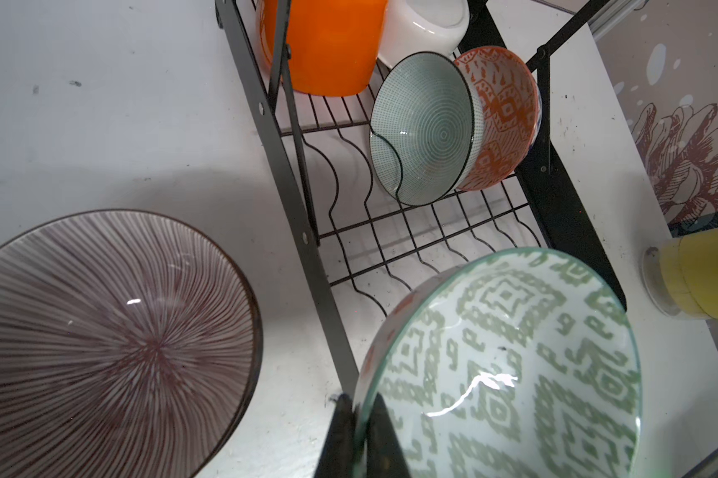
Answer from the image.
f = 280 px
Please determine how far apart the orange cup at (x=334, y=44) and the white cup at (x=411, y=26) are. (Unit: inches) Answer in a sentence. The segment joining the orange cup at (x=334, y=44) and the white cup at (x=411, y=26) has a length of 3.6 in.
